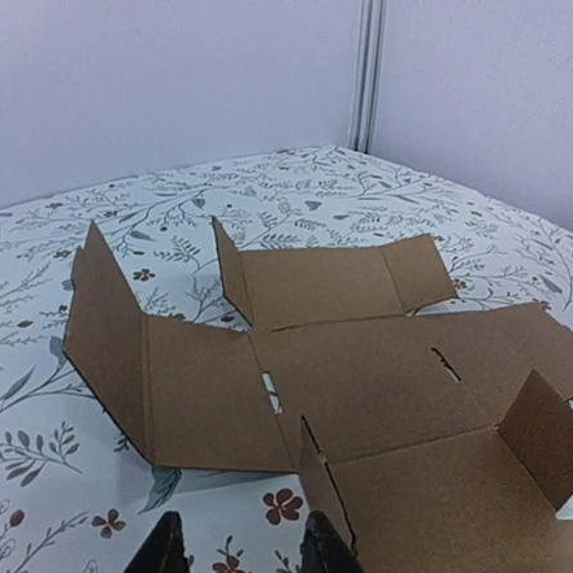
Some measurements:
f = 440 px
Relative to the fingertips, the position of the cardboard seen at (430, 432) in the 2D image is higher.
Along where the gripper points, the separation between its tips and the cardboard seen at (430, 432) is 9.0cm.
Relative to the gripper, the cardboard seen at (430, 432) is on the right.
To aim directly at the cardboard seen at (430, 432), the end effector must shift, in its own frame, down.
